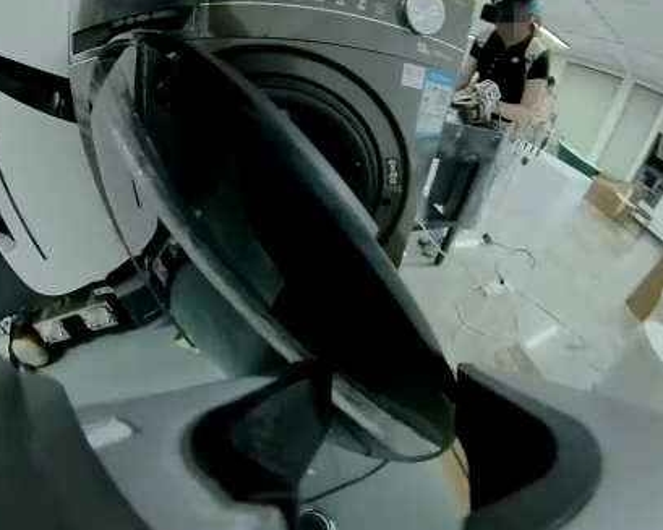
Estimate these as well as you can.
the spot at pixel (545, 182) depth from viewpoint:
1765 mm
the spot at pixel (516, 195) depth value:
2116 mm
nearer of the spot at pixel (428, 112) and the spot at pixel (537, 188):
the spot at pixel (428, 112)
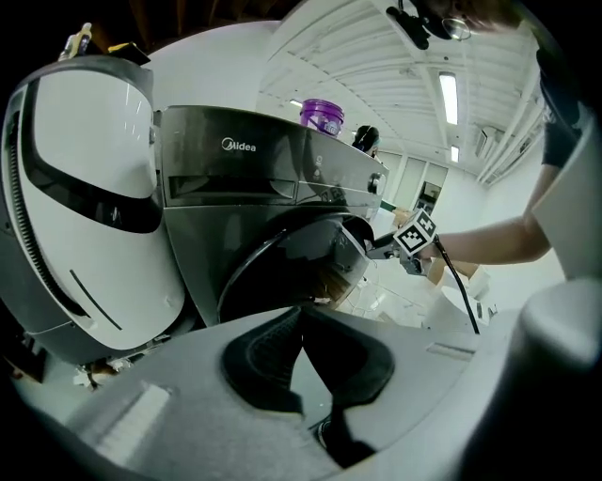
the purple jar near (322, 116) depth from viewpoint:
379 mm
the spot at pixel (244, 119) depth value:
144 mm
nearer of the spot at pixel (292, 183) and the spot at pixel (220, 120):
the spot at pixel (220, 120)
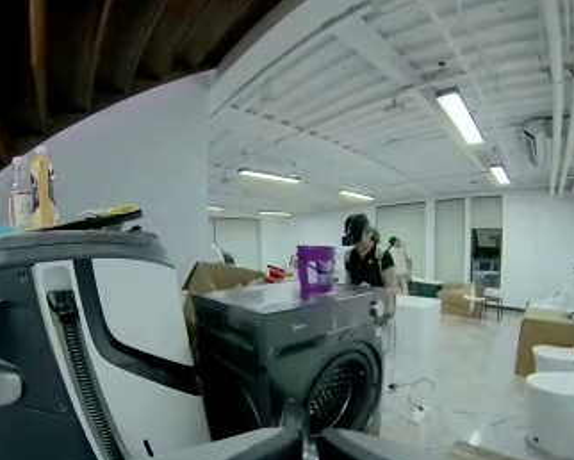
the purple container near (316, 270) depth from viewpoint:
1021 mm
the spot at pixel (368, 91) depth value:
2560 mm
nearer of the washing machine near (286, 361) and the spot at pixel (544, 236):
the washing machine near (286, 361)
